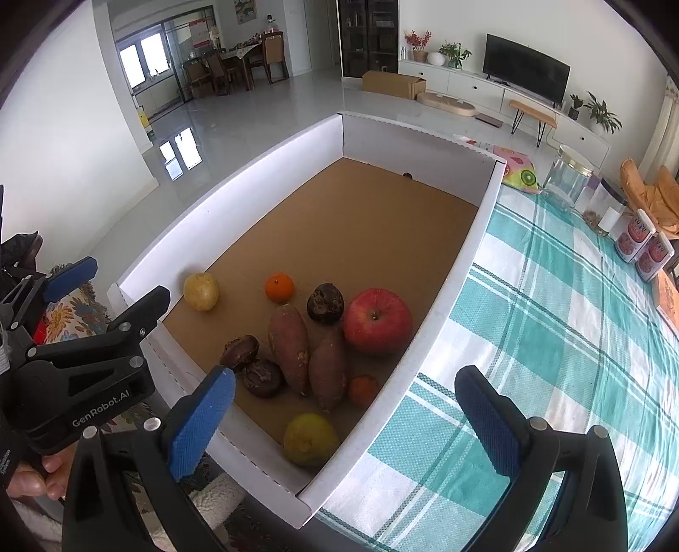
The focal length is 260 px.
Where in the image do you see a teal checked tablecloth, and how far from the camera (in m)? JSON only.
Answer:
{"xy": [552, 340], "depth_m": 0.260}

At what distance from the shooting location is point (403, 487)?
0.643 ft

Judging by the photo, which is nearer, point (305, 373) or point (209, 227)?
point (305, 373)

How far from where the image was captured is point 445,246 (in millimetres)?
337

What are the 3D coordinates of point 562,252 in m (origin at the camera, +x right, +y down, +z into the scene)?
(0.382, -0.069, 0.334)

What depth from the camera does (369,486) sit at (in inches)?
7.85

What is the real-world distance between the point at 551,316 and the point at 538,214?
23.0 cm

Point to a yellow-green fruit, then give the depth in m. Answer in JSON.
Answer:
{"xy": [310, 440], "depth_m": 0.189}

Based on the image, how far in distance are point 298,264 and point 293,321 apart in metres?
0.100

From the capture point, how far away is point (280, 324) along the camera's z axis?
0.251 m

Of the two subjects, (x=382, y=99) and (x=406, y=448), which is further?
(x=382, y=99)

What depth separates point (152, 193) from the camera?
1.524 meters

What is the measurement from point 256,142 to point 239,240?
185.8 centimetres

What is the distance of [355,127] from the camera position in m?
0.406

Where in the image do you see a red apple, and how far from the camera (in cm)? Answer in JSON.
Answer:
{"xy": [378, 321], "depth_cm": 23.2}

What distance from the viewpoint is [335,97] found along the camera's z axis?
7.262 ft

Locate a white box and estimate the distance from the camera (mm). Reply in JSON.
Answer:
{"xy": [450, 280], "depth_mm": 198}

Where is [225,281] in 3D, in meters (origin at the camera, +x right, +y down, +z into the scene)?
(-0.157, -0.014, 0.323)

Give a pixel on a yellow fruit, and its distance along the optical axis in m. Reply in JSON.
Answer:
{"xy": [200, 291], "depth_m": 0.277}

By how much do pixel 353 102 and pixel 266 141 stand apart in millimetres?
1038

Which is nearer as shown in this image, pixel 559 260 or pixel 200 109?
pixel 559 260

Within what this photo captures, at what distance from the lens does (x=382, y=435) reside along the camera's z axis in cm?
22.7
